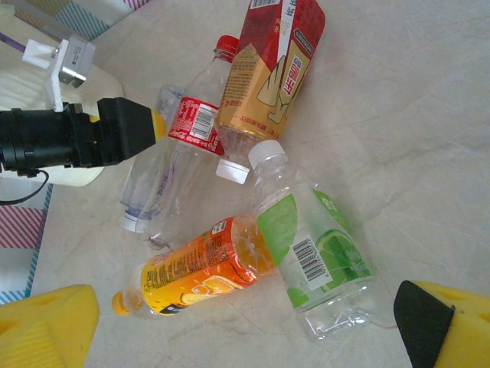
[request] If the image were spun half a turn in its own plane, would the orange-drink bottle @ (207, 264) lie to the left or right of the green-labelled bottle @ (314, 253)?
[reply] Right
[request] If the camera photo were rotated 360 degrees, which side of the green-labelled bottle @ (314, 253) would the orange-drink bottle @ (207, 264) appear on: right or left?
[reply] Left
